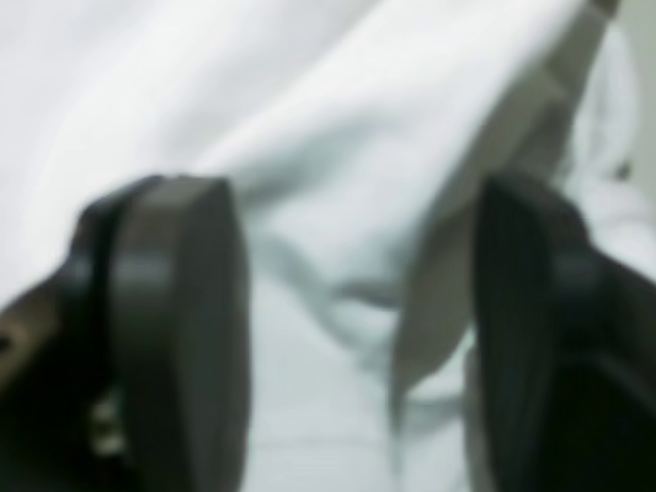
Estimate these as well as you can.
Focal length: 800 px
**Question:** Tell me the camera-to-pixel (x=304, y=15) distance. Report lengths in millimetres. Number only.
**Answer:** 116

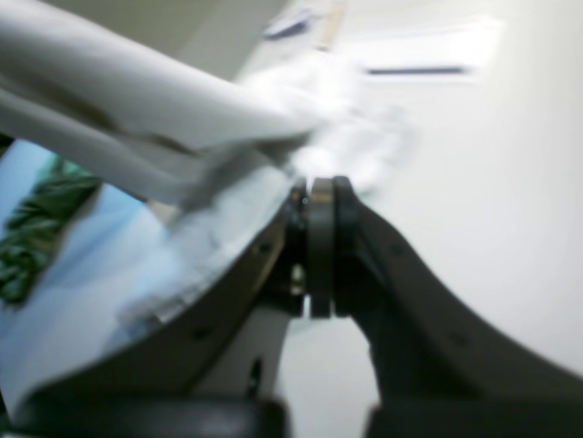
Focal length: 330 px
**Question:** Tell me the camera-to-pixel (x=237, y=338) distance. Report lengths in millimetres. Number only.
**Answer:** 62

